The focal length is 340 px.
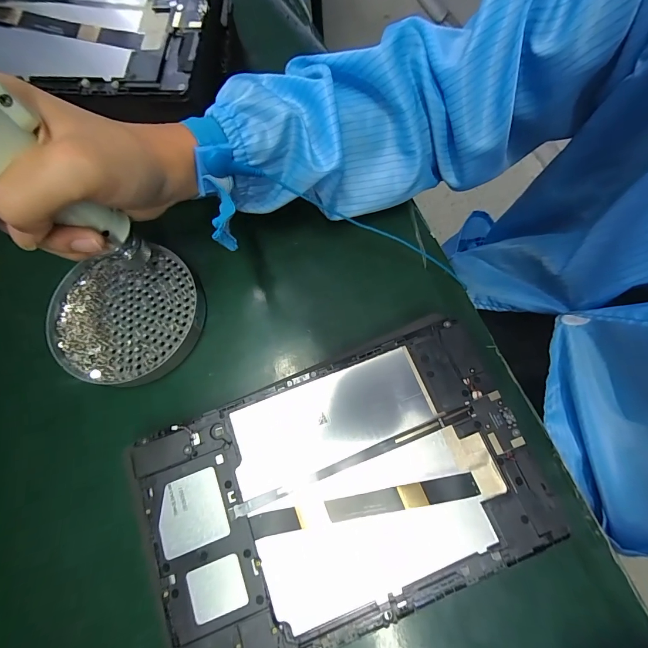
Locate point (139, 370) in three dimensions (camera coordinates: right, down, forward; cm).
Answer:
(-13.9, 3.5, 26.0)

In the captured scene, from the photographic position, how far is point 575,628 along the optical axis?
21.9 cm

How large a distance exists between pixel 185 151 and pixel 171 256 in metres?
0.101

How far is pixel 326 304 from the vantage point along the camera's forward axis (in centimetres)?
29.0

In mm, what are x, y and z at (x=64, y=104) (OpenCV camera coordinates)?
(-135, -115, 179)

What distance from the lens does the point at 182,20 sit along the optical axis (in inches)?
9.16

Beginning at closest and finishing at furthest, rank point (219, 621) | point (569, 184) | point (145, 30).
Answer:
point (219, 621)
point (145, 30)
point (569, 184)

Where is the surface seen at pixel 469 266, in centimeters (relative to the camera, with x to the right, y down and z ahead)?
(18.8, -7.5, 44.4)

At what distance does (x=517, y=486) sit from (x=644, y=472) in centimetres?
21.9

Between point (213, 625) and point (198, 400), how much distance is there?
5.39 inches

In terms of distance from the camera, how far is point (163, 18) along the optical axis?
24.1 centimetres

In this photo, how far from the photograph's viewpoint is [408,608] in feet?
0.650

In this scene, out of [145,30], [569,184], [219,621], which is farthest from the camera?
[569,184]

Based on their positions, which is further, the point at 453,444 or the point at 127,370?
the point at 127,370

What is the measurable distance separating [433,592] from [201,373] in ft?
0.692

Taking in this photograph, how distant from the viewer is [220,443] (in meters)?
0.225

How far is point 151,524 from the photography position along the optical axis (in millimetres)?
214

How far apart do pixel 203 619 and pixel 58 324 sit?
0.231m

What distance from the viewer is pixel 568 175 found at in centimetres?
29.0

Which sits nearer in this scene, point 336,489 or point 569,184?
point 336,489

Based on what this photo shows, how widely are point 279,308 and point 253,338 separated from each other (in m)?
0.032

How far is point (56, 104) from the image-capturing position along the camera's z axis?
17.5 centimetres

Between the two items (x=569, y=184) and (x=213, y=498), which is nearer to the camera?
(x=213, y=498)
